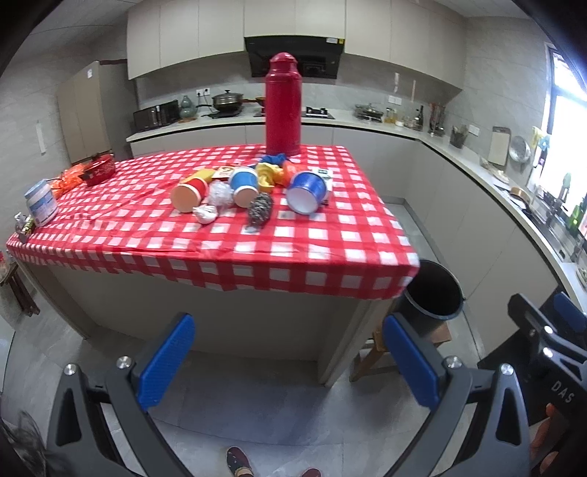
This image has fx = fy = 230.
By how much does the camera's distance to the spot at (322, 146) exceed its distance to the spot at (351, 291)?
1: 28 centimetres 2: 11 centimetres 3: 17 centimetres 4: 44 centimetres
4
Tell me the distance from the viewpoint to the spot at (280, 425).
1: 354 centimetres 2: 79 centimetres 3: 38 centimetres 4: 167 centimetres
2
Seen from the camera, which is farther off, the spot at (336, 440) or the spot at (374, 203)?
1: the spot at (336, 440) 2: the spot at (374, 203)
1
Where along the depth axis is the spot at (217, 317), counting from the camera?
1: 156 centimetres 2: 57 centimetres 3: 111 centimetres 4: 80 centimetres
4
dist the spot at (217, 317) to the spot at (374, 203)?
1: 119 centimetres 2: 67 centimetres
2
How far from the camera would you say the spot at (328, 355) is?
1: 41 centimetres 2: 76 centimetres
2
